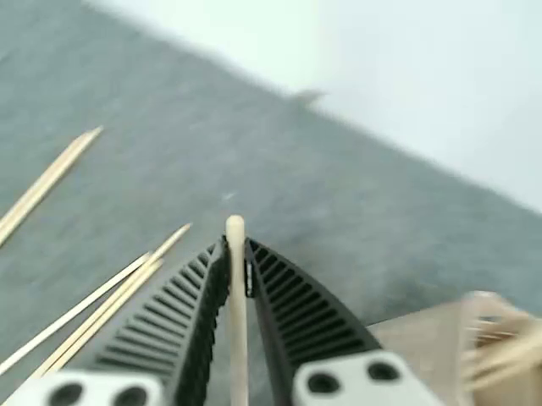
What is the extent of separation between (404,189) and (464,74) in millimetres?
137

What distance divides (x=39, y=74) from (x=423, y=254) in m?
0.439

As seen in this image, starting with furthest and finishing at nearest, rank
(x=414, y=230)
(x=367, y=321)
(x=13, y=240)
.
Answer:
1. (x=414, y=230)
2. (x=367, y=321)
3. (x=13, y=240)

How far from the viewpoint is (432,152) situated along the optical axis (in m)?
0.481

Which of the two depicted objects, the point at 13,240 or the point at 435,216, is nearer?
the point at 13,240

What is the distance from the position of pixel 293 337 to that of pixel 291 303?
0.47 inches

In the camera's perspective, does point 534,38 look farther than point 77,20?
No

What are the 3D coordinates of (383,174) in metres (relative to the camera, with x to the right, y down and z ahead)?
(0.136, -0.034, 0.456)

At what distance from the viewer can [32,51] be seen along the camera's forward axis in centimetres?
39.1

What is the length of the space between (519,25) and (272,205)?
278 millimetres

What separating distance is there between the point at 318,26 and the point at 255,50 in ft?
0.258

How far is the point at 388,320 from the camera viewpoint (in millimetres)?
341

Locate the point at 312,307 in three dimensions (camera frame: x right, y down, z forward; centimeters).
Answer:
(1.1, 2.6, 9.7)

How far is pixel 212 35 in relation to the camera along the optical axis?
1.421 ft

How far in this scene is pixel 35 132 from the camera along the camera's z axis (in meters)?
0.352

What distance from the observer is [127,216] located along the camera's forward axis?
1.122ft

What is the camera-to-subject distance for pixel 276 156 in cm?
42.1

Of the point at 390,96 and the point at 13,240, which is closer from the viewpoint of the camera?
the point at 13,240

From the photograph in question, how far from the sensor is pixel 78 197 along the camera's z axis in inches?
13.28

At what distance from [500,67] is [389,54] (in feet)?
0.350

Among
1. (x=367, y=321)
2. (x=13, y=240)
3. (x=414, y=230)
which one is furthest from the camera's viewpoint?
(x=414, y=230)

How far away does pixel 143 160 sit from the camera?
0.372 m

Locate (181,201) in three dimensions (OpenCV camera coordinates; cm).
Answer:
(-8.3, -0.2, 36.3)
